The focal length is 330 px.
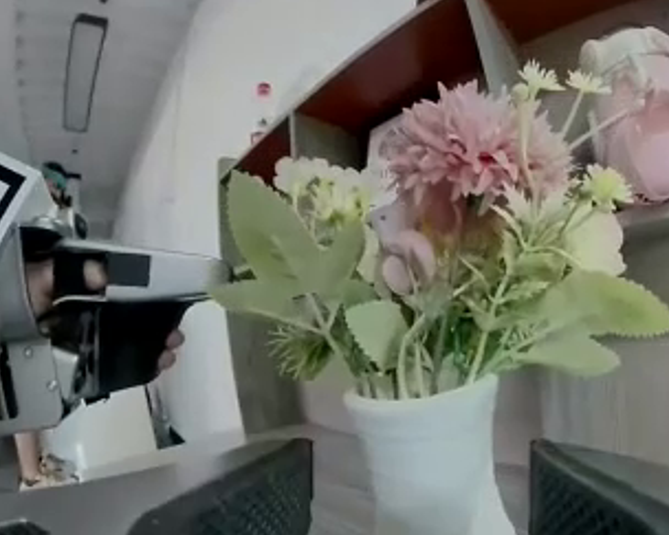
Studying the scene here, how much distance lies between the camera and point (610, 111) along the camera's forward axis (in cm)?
18.5

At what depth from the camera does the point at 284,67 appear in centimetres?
78.7

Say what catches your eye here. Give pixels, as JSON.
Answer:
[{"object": "flowers", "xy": [439, 252]}]

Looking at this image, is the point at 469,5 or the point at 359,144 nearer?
the point at 469,5

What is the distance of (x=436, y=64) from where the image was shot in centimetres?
38.5

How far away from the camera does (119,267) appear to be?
7.03 inches

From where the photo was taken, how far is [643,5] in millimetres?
207

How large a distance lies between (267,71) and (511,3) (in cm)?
74.4

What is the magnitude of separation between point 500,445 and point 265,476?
1.288 feet

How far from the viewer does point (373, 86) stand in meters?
0.438

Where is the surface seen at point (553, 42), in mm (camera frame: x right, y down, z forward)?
(242, -270, 292)

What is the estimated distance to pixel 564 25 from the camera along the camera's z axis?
27.7 cm

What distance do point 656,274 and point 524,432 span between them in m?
0.233

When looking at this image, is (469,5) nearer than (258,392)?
Yes

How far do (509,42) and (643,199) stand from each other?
24.2cm

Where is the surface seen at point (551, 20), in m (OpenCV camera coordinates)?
(0.231, -0.289, 0.276)

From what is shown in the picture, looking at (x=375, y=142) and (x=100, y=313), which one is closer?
(x=100, y=313)

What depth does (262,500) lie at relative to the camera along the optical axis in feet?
0.226
